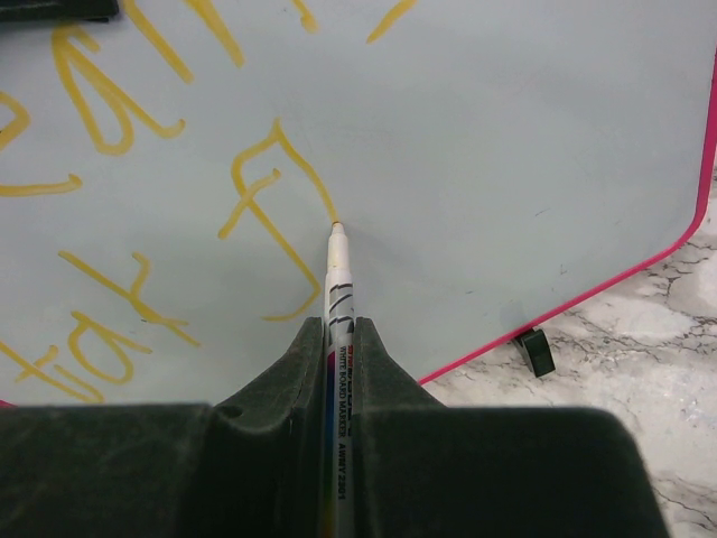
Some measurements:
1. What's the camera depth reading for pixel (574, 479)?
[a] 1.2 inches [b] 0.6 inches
a
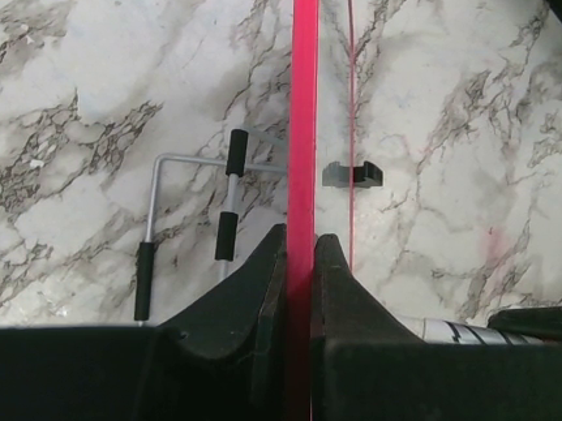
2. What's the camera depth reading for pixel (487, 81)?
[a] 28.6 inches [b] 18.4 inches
b
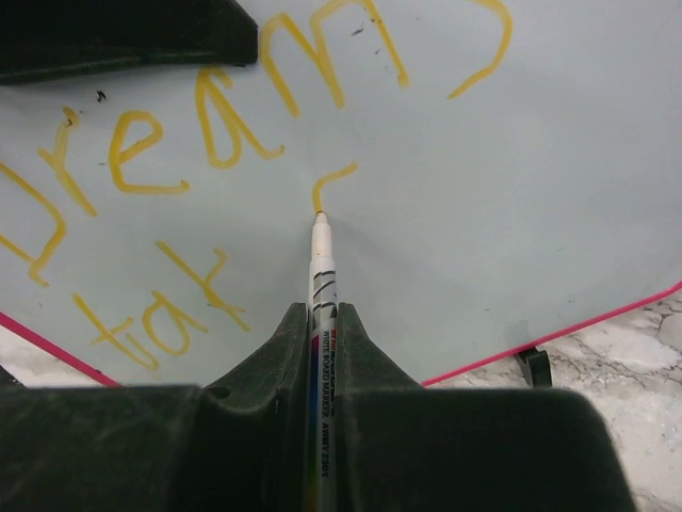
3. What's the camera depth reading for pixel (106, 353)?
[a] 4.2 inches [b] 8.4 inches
b
